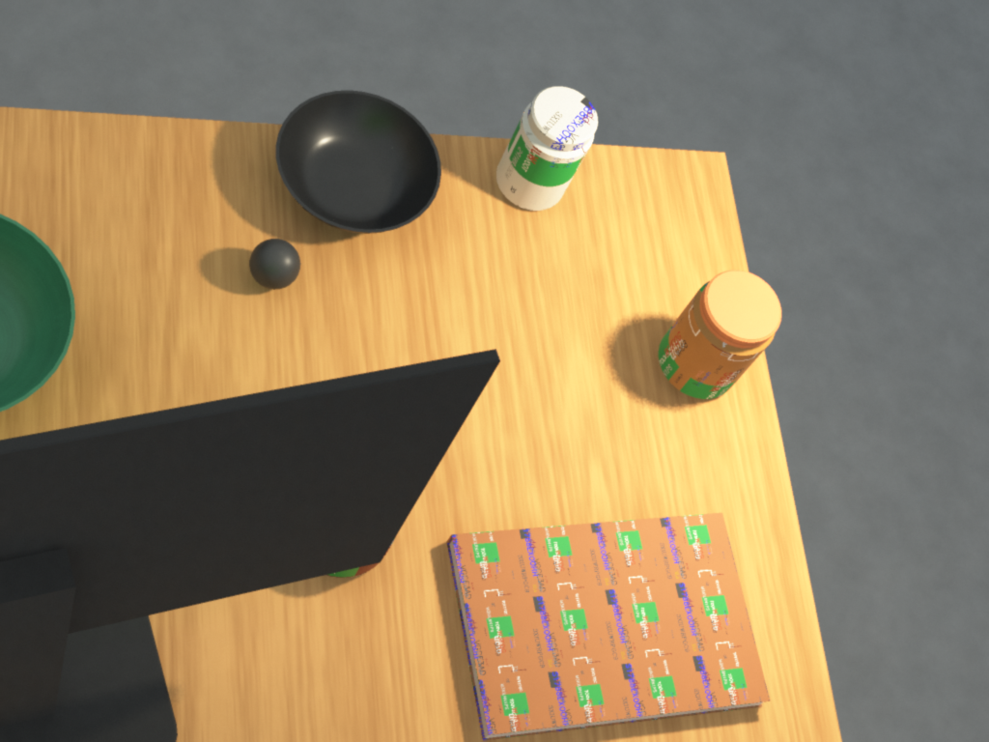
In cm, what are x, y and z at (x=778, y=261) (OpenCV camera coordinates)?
(42.4, -16.4, 255.9)

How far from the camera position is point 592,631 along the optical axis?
136.8 cm

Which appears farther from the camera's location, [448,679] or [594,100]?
[594,100]

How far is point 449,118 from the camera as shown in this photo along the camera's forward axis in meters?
2.514

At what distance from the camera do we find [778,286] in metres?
2.538

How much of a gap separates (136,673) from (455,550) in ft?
0.877

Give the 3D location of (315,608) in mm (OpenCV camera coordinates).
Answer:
(-139, 184, 1333)

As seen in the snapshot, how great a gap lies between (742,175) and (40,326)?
1.482 metres

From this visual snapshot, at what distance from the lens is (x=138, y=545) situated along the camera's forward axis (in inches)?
41.44

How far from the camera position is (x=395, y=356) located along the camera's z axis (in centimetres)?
145.3

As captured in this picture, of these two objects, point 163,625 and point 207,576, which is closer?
point 207,576

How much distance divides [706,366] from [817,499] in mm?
982

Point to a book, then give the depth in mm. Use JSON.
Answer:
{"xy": [604, 624], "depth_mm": 1374}

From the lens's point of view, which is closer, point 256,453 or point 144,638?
point 256,453

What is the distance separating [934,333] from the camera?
8.453 feet

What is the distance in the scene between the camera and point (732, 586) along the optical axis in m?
1.420

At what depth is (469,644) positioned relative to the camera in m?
1.348

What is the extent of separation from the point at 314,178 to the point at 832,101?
1433 millimetres

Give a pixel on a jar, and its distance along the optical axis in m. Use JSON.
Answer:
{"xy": [720, 334], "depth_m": 1.425}
